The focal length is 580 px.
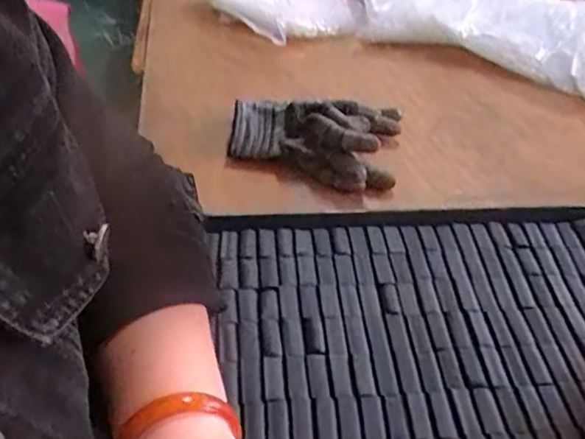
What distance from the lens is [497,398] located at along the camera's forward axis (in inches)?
14.97

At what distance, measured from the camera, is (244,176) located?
556 mm

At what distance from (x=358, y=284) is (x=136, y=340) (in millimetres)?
198

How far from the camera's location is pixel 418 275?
45.9 cm

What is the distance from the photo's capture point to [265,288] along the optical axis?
1.443 ft

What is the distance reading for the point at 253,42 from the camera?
0.770m

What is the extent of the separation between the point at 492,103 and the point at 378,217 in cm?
28.2

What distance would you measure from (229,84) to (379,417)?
437 millimetres

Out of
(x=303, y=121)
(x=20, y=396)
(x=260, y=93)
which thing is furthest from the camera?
(x=260, y=93)

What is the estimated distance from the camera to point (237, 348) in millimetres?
400

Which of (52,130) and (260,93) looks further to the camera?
(260,93)

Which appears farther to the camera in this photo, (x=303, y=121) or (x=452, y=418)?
(x=303, y=121)

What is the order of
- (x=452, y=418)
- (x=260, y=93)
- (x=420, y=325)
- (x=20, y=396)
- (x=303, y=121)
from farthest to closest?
1. (x=260, y=93)
2. (x=303, y=121)
3. (x=420, y=325)
4. (x=452, y=418)
5. (x=20, y=396)

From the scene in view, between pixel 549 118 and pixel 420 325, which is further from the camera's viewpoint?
pixel 549 118

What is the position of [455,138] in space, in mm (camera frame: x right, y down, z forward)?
(171, -85, 610)

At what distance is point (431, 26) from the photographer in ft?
2.436

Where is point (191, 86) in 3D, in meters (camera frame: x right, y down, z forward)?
(-0.116, -0.154, 0.674)

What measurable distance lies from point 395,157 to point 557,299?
22.0cm

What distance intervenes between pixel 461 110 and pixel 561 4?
17.3 centimetres

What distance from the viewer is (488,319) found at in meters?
0.430

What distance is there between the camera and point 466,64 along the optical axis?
0.729 meters

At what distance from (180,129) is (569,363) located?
42.4cm

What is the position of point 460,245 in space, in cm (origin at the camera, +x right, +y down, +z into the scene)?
(14.0, 2.2, 48.5)
